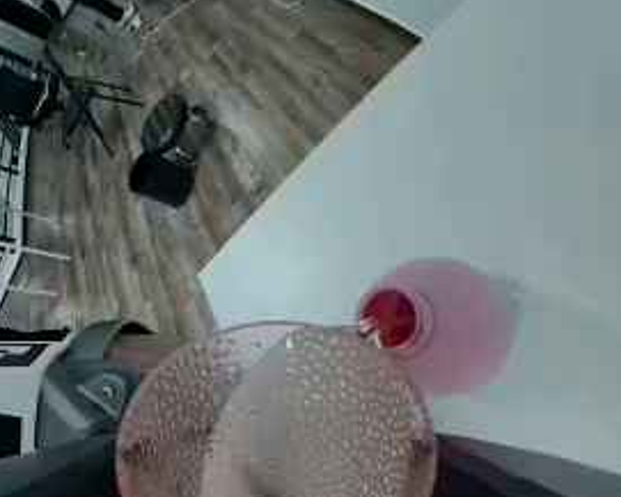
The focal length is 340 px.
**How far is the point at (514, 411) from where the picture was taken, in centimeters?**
21.4 cm

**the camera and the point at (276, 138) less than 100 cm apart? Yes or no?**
No

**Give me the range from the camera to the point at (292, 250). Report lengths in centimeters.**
34.6 cm

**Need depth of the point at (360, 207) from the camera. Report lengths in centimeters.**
31.6 cm

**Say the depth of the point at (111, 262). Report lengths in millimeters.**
2076 mm

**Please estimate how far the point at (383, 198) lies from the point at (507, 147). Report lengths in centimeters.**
11.1 cm

